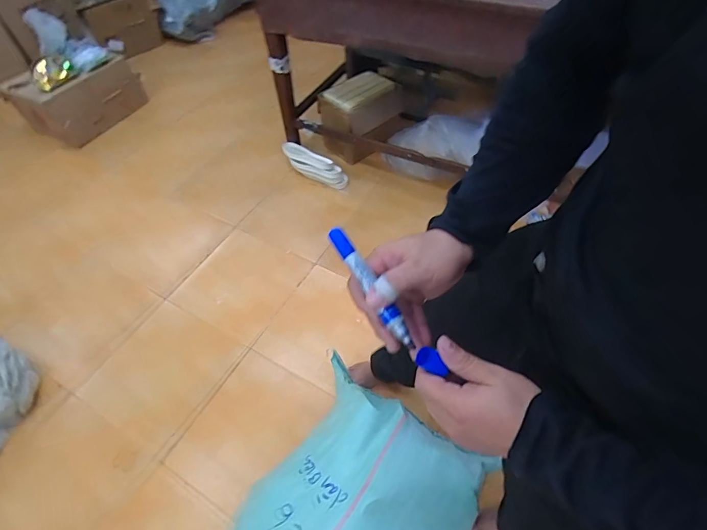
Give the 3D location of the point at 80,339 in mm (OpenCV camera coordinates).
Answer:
(-935, 256, 1323)

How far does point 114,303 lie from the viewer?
138.5 cm

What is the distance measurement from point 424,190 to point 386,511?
1.177 metres

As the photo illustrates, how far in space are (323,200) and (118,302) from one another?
86.1 cm

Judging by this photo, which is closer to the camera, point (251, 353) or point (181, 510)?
point (181, 510)

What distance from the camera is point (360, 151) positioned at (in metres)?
1.703

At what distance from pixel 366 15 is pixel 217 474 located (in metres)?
1.377

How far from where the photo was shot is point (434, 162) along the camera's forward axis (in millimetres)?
1548

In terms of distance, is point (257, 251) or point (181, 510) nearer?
point (181, 510)

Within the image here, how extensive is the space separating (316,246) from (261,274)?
231 millimetres

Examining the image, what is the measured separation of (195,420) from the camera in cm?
110.7

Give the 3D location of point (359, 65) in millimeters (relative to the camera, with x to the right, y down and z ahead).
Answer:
(31, -975, 1887)

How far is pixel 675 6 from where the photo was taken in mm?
271

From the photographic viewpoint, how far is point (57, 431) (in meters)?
1.060

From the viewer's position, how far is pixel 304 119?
171.6cm

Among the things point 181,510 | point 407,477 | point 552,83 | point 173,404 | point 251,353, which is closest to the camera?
point 552,83

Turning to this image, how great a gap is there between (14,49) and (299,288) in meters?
1.851

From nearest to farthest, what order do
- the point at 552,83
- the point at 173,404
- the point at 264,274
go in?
the point at 552,83 → the point at 173,404 → the point at 264,274

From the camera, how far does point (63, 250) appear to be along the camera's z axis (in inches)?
55.25

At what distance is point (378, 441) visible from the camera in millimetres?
794

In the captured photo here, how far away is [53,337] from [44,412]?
0.963ft

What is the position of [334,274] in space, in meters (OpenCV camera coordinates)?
(-0.068, 0.034, 1.402)

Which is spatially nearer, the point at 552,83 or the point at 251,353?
the point at 552,83
